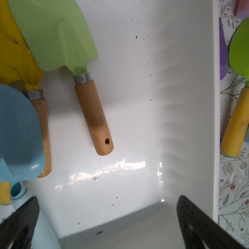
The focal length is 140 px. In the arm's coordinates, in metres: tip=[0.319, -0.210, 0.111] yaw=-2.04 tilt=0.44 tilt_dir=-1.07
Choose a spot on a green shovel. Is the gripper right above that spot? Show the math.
Green shovel: pixel (91, 112)
Spot straight below the gripper: (90, 158)
Offset right in the image ≈ -0.001 m
Offset up in the image ≈ 0.055 m
Image right, in the arm's axes = (cos(yaw), sin(yaw)) = (cos(-2.04), sin(-2.04)) = (-0.452, -0.892)
Image up, in the arm's axes = (-sin(yaw), cos(yaw)) = (0.892, -0.452)
Move = offset right · image right + offset up · image up = -0.001 · (-0.452, -0.892) + 0.055 · (0.892, -0.452) = (0.050, -0.024) m
New position = tip + move = (0.319, -0.210) + (0.050, -0.024) = (0.369, -0.234) m
Length of the move = √(0.050² + (-0.024)²) = 0.055 m
Lined up (within 0.02 m)? 0.055 ≥ 0.02, so no
